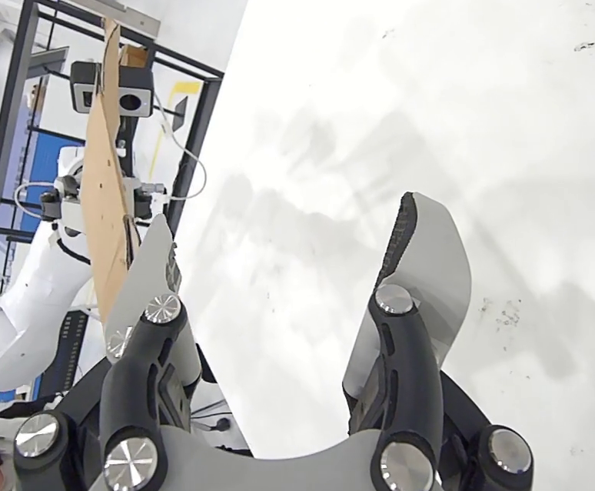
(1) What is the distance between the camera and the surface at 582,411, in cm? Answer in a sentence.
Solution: The surface at 582,411 has a depth from the camera of 19.2 centimeters.
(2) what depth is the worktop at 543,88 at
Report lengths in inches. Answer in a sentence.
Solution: The estimated depth of the worktop at 543,88 from the camera is 8.7 inches.
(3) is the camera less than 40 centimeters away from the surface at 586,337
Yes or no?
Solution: yes
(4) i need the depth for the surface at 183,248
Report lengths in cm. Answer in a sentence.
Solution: Measured from the camera, the surface at 183,248 is 75.2 centimeters away.
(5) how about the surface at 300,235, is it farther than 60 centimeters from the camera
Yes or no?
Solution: no
